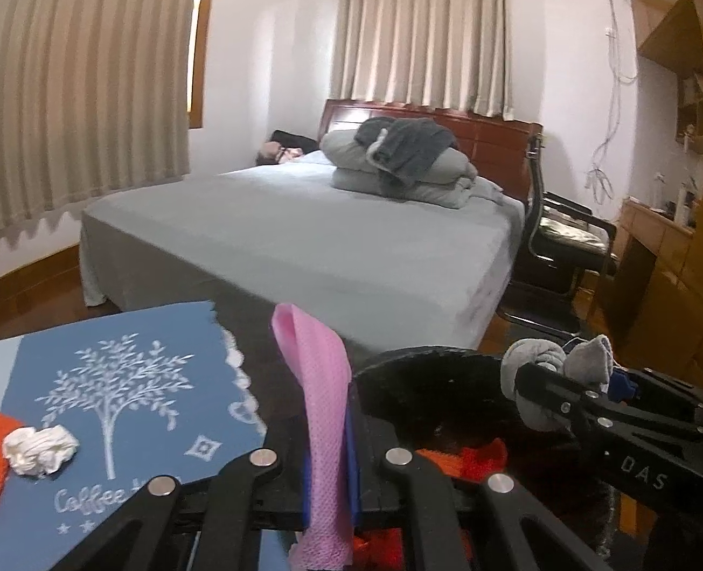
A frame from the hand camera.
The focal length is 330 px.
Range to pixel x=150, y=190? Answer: Approx. 1.4 meters
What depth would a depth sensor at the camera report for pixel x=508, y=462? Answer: Approx. 0.3 meters
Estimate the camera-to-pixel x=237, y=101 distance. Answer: Approx. 2.4 meters
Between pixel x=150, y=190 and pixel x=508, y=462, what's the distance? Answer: Approx. 1.7 meters
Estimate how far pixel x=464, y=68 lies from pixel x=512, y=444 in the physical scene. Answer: Approx. 2.4 meters
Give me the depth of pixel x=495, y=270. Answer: Approx. 1.1 meters
